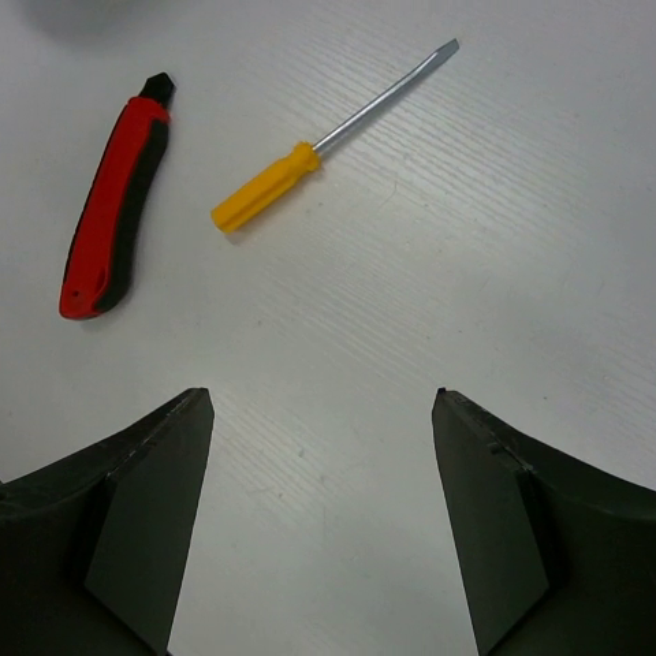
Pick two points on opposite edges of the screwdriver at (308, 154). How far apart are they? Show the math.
Physical size ~ 15.7 cm
Edges: (218, 225), (455, 40)
Apparent size = sqrt((455 - 218)**2 + (225 - 40)**2) = 301 px
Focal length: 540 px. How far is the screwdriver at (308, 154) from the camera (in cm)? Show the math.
Distance = focal length * physical size / apparent size = 540 * 15.7 / 301 = 28.2 cm
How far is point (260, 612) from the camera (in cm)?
29.7
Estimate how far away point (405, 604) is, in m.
0.273
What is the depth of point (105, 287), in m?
0.316
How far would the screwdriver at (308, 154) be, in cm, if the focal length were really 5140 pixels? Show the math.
Distance = focal length * physical size / apparent size = 5140 * 15.7 / 301 = 268.1 cm
